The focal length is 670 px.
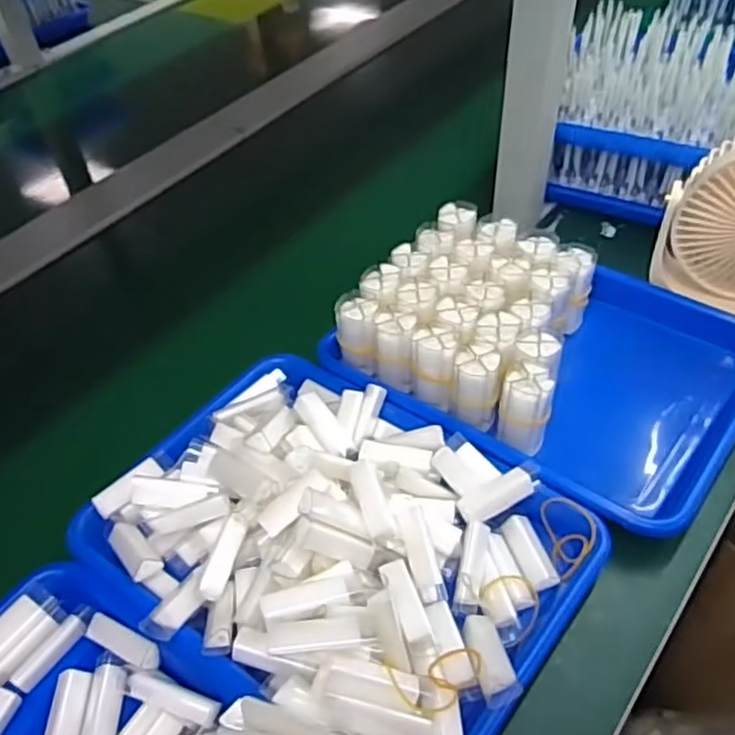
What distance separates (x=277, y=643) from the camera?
379mm

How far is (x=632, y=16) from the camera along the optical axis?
2.582ft

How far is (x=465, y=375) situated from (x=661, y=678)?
651 mm

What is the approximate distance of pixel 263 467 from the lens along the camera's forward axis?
18.96 inches

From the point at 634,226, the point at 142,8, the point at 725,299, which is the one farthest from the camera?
the point at 142,8

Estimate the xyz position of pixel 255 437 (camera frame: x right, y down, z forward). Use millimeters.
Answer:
(-83, 54, 493)

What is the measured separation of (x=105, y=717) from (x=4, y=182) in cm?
112.0

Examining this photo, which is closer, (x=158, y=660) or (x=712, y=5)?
(x=158, y=660)

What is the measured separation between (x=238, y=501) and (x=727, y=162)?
1.498ft

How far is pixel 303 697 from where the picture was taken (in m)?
0.372

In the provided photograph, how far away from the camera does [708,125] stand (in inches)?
26.98

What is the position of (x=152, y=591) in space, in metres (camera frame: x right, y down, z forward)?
(-0.147, 0.154, 0.441)

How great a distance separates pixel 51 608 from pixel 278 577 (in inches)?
6.40

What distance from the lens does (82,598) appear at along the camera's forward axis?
17.55 inches

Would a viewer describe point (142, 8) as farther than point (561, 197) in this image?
Yes

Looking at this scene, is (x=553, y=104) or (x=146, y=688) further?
(x=553, y=104)

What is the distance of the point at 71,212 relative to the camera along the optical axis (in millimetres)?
894

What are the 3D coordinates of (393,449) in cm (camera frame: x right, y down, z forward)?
(1.9, 6.3, 49.9)

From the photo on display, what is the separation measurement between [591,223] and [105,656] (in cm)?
63.8

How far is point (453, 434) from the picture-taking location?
511mm

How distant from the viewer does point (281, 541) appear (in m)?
0.439

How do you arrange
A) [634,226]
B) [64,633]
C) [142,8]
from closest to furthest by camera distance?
[64,633] → [634,226] → [142,8]

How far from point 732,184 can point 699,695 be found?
2.146 feet
